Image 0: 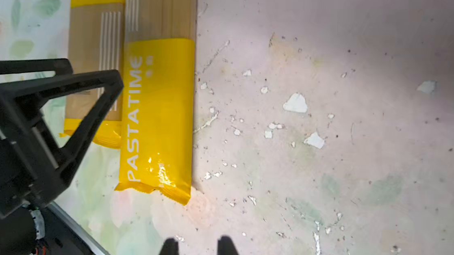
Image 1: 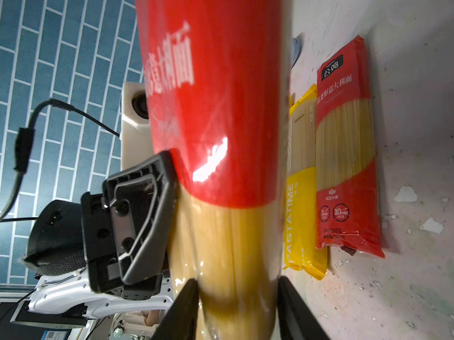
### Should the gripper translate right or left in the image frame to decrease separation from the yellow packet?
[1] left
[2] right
[2]

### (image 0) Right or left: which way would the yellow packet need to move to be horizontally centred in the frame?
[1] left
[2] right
[2]

